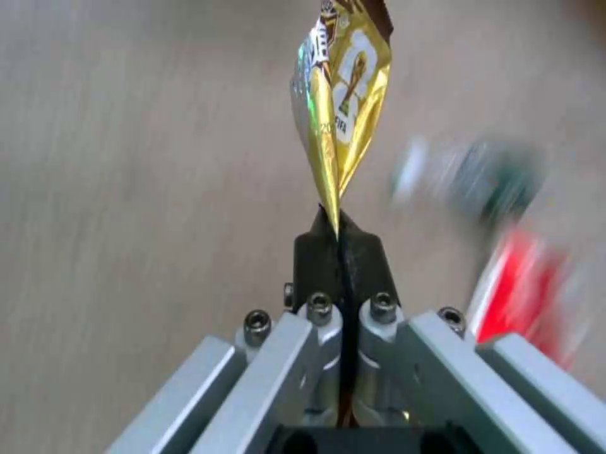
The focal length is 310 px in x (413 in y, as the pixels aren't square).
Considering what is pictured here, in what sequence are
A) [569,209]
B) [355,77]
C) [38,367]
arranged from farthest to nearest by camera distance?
[569,209], [38,367], [355,77]

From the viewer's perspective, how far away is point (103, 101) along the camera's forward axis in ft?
0.977

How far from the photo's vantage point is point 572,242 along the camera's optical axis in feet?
1.460

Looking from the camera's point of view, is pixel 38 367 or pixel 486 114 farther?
pixel 486 114

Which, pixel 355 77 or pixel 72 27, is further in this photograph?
pixel 72 27

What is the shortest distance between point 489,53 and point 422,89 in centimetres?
25.7

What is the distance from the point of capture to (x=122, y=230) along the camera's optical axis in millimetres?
253

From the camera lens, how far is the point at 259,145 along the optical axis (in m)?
0.336

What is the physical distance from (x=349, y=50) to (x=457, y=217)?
28.5 centimetres

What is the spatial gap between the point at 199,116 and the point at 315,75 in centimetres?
23.3

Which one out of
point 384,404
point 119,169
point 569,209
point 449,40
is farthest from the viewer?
point 449,40

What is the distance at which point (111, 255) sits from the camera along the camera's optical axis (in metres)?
0.243

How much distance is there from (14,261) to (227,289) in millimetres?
151

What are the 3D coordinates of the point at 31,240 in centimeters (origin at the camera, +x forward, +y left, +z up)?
(23.0, 20.5, -0.7)

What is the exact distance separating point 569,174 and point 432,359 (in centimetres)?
62.5

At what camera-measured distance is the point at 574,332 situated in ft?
1.213

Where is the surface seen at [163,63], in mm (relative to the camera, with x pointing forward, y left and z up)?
(342, 157, 139)

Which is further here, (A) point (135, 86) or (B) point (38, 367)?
(A) point (135, 86)

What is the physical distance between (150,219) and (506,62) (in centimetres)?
71.1

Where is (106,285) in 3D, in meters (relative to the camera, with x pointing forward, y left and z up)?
(0.233, 0.151, -0.032)

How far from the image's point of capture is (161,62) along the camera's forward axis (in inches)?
13.46

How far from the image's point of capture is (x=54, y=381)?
0.656 ft

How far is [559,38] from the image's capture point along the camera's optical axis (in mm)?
800
